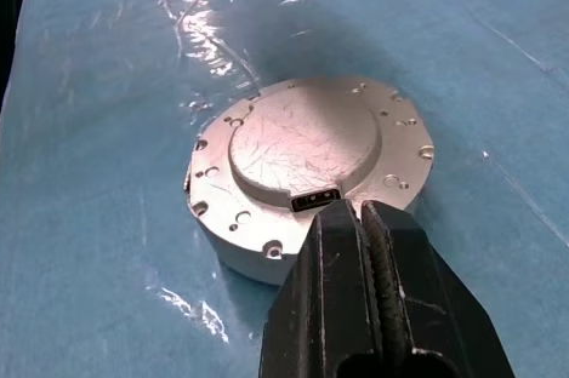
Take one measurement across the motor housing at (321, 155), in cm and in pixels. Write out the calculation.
Real span ≈ 9.1 cm
Edges: (202, 227), (410, 102)
Span in the image = sqrt((410 - 202)^2 + (227 - 102)^2) = 243 px
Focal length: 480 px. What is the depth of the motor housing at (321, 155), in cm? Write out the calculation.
Depth = focal length * real span / span in the image = 480 * 9.1 / 243 = 18.0 cm
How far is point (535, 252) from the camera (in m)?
0.176
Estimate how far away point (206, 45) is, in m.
0.333
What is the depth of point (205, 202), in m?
0.175
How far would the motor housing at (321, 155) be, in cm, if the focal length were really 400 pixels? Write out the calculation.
Depth = focal length * real span / span in the image = 400 * 9.1 / 243 = 15.0 cm
